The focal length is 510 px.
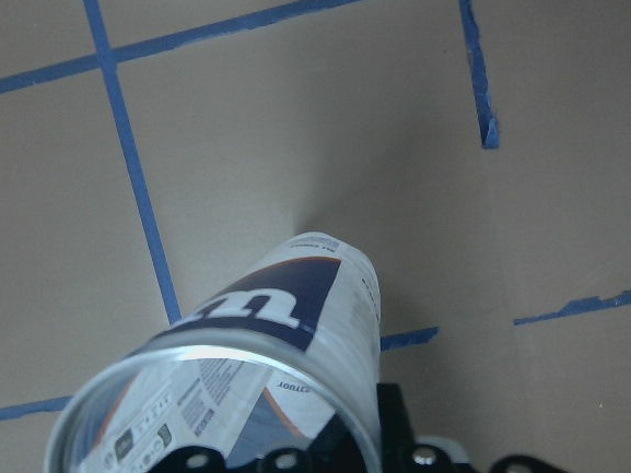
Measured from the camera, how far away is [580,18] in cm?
31.8

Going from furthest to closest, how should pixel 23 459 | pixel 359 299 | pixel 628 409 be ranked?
pixel 23 459 → pixel 628 409 → pixel 359 299

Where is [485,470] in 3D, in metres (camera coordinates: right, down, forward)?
(0.125, 0.173, 0.371)

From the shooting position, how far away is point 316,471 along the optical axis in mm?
109

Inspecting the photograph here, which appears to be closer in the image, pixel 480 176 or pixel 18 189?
pixel 480 176

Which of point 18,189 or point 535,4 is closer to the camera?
point 535,4

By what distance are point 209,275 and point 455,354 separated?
7.35 inches

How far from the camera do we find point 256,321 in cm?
14.4

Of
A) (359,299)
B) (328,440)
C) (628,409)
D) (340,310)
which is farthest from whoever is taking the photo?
(628,409)

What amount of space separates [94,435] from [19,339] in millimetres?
290

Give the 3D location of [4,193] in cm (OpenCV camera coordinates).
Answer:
(-22.8, -3.1, 37.6)

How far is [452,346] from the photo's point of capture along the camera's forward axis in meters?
0.361

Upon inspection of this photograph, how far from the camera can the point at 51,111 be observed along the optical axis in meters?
0.363

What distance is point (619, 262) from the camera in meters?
0.340

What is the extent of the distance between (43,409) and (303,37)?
34.4cm

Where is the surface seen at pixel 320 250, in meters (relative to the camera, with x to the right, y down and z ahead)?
(0.003, 0.008, 0.272)

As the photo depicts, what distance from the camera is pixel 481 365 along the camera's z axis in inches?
14.20

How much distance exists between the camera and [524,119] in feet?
1.087

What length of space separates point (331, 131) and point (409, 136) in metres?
0.053

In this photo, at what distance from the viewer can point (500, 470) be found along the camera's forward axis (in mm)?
106

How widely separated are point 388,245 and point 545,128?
13.0 centimetres

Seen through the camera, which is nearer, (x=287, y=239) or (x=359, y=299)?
(x=359, y=299)

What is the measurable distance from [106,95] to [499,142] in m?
0.272
